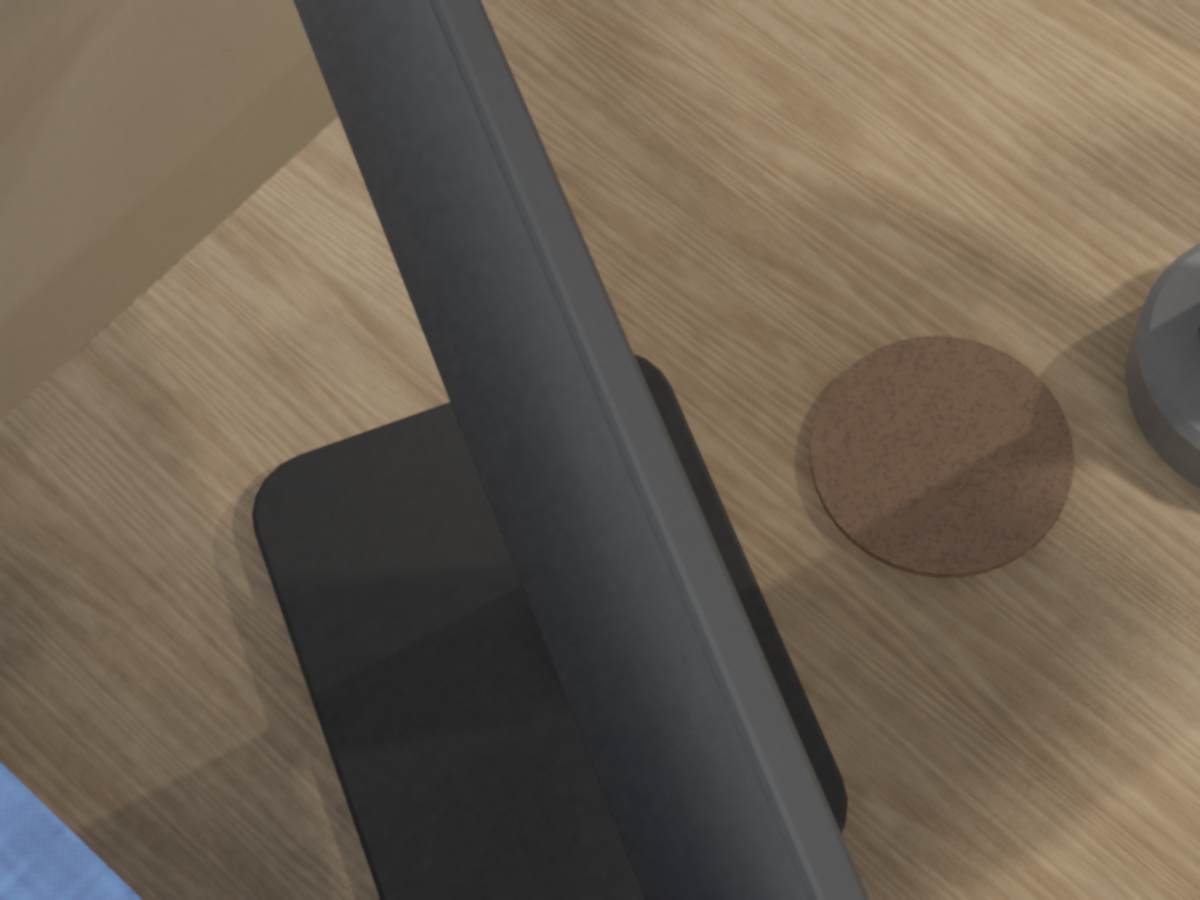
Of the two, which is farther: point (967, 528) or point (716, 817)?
point (967, 528)

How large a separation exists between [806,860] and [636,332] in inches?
22.29

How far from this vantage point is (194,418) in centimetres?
94.8

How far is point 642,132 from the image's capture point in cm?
99.6

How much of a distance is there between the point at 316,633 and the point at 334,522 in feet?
0.15

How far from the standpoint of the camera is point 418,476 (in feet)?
3.03

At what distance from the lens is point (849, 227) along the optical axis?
3.194 feet

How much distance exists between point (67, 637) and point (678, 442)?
0.24 m

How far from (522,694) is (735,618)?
470mm

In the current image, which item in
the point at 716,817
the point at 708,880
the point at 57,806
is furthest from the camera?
the point at 57,806

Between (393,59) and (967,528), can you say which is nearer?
(393,59)

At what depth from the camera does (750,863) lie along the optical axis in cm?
46.7

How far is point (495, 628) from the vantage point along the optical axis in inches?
35.26

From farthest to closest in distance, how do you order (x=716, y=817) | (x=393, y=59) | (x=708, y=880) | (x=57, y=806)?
(x=57, y=806) → (x=393, y=59) → (x=708, y=880) → (x=716, y=817)

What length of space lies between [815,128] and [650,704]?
49.5 cm

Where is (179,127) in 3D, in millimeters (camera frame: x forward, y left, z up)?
(1108, 193, 148)

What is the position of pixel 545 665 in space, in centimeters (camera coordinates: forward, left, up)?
(88.9, 2.0, -7.9)

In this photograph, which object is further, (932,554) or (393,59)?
(932,554)

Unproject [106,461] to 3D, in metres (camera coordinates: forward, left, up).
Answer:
(0.941, 0.192, -0.004)

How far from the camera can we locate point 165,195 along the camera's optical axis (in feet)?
3.73

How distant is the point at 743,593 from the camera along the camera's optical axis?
2.947 feet

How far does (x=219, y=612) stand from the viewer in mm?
913

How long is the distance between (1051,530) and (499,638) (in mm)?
213
